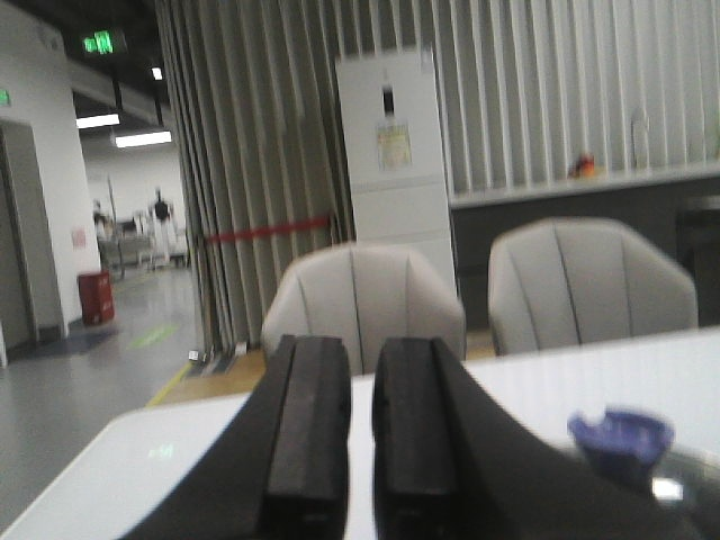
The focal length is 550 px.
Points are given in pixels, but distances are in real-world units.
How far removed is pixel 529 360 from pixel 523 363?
0.01 m

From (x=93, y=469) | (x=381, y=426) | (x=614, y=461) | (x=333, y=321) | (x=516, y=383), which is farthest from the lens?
(x=333, y=321)

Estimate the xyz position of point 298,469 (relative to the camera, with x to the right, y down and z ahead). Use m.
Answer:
(-0.008, 0.031, 0.076)

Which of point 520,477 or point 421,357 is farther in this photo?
point 421,357

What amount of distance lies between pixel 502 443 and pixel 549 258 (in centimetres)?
132.4

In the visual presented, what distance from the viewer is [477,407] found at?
0.09m

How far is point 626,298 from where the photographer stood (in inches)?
50.37

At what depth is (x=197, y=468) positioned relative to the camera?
73 mm

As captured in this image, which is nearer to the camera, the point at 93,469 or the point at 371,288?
the point at 93,469

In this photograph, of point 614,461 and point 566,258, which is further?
point 566,258

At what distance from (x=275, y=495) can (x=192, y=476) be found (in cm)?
1.1

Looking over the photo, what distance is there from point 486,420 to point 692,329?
1316 millimetres

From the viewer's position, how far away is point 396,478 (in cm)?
7.9

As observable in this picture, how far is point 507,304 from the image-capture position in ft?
4.02

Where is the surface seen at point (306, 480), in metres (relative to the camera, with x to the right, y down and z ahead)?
(-0.007, 0.032, 0.074)

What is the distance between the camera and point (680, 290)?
1.21 metres

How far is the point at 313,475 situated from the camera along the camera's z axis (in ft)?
0.25

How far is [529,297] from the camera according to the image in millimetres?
1286

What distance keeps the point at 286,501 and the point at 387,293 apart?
1.24 metres

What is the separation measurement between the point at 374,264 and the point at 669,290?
0.66 meters

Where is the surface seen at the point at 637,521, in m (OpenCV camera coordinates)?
(0.033, 0.033, 0.066)

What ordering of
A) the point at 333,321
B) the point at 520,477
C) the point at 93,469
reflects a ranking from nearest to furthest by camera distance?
the point at 520,477 → the point at 93,469 → the point at 333,321

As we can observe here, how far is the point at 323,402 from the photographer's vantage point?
0.09 m
